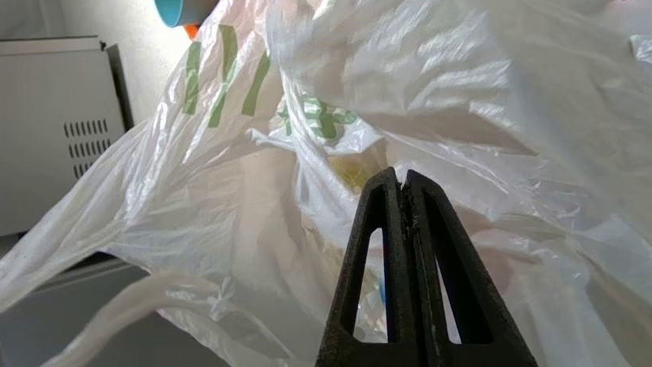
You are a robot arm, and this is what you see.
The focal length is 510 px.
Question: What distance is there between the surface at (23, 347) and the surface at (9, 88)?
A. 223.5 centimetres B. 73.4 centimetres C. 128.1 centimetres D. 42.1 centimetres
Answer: D.

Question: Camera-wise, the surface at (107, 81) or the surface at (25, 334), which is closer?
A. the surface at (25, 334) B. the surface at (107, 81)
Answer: A.

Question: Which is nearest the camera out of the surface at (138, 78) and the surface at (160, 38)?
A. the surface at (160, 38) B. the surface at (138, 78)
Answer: A.

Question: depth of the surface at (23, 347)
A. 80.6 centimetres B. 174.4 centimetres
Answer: A.

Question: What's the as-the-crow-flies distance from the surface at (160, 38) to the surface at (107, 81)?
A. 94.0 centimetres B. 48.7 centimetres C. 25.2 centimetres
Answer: C.

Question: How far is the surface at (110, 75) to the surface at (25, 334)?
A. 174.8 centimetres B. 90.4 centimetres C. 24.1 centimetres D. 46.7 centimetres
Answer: D.

